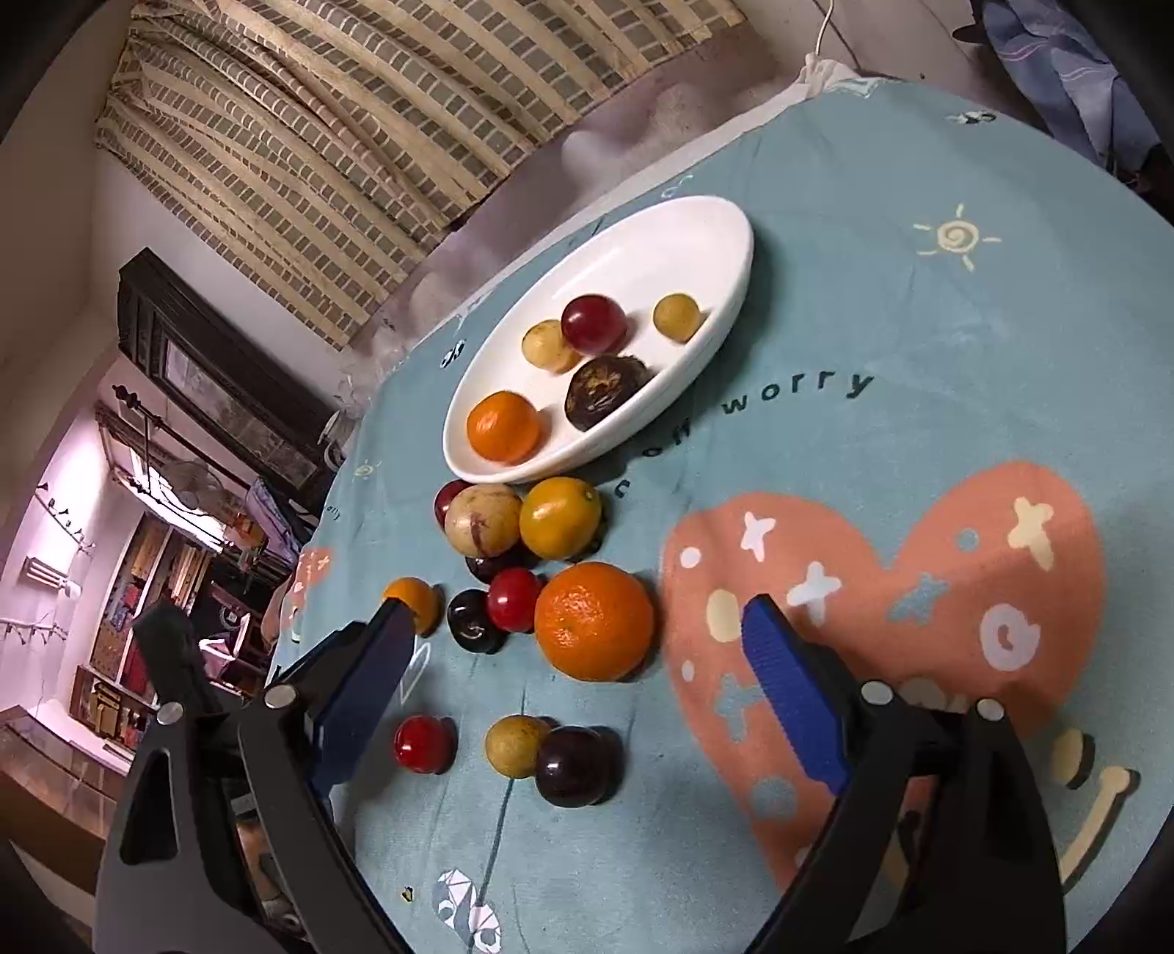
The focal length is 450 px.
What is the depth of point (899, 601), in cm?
10.2
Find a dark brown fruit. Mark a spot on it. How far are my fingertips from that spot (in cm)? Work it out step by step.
Where the fingertips would meet: pixel (585, 604), depth ≈ 12.9 cm
Dark brown fruit: pixel (605, 382), depth ≈ 21.9 cm
Forward = object depth - fingertip depth = 21.9 - 12.9 = 9.0 cm
Right of the fingertips ≈ 1.1 cm
Down from the fingertips ≈ -8.5 cm
Total distance = sqrt(forward^2 + right^2 + down^2) = sqrt(9.0^2 + 1.1^2 + (-8.5)^2) = 12.4 cm
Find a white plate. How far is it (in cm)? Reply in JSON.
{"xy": [695, 246], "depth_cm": 27.2}
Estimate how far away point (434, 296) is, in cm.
120.7
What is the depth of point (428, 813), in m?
0.177
